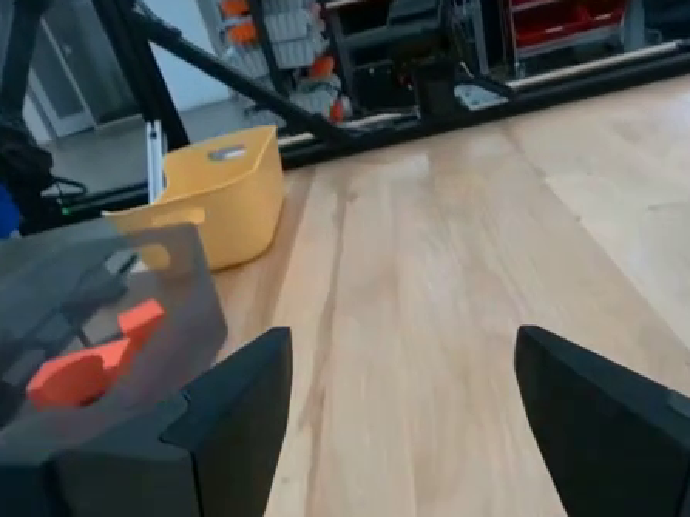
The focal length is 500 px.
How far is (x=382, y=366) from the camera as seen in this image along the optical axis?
29.1cm

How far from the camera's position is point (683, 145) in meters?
0.437

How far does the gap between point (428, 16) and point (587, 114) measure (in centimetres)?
21.9

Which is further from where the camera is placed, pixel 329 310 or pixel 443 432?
pixel 329 310

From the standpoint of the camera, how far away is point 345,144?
65.8 cm

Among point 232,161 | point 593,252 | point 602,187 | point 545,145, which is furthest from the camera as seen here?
point 232,161

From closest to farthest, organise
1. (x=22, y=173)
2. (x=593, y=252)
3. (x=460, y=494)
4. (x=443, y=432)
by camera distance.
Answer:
(x=460, y=494)
(x=443, y=432)
(x=593, y=252)
(x=22, y=173)

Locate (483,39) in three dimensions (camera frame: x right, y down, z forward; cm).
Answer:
(113.5, -179.0, 404.5)

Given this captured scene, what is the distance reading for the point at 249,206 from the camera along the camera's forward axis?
42.7 centimetres

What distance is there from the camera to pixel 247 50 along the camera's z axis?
212.5cm

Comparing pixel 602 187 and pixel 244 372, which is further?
pixel 602 187

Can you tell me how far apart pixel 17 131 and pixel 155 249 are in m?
0.427

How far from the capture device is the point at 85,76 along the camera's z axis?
4.623m

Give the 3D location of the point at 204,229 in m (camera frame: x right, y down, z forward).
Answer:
(-0.118, -0.025, 0.422)

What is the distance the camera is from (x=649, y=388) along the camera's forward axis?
73mm

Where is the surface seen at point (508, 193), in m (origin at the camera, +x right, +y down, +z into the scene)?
(0.147, -0.058, 0.445)

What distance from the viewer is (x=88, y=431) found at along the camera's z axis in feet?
0.732

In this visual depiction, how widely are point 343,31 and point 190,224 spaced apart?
11.432 ft

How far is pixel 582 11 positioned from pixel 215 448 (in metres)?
4.423

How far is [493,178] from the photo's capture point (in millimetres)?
485

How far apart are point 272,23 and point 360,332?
2.153 m

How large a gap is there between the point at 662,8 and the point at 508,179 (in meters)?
3.201

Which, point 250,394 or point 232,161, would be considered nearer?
point 250,394
